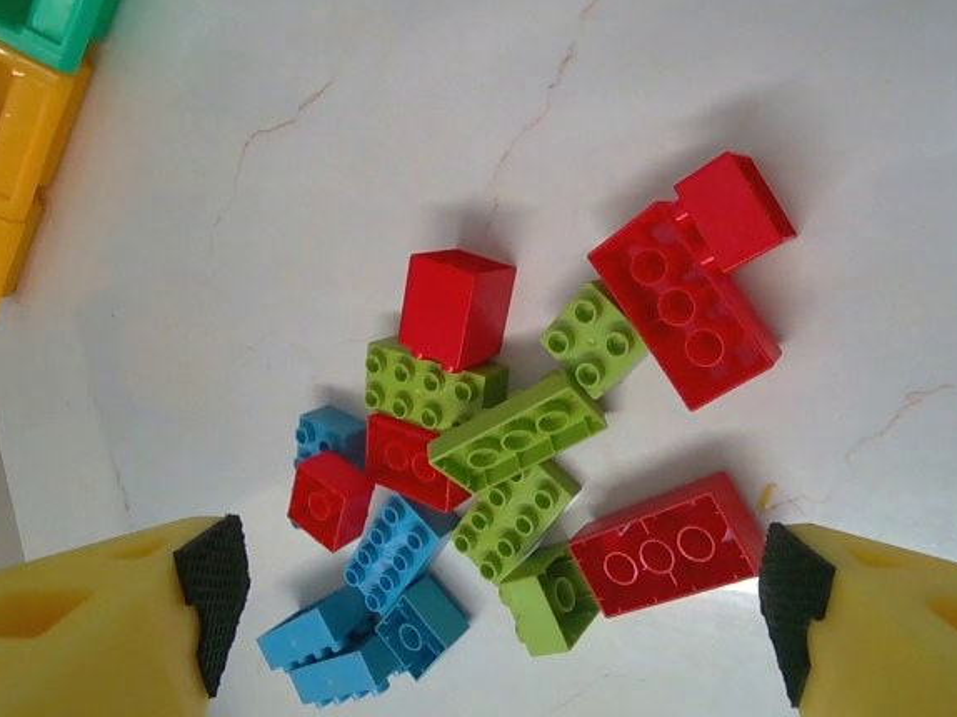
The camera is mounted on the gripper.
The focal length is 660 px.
<question>Is the red lego at (689,541) too big across to fit between gripper fingers set to 5cm?
A: No B: Yes</question>
<answer>A</answer>
<question>The location of the lime green brick at (552,416): how do I move the lime-green lego at (549,599) there, using the camera's left/right, up/down and forward/back?
A: right: 0.1cm, up: 7.2cm, back: 0.0cm B: right: 0.1cm, down: 7.2cm, back: 0.0cm</question>
<answer>A</answer>
<question>Image-space vertical direction needed to move the red lego at (689,541) onto the lime green brick at (552,416): up or down?
A: down B: up</question>
<answer>B</answer>
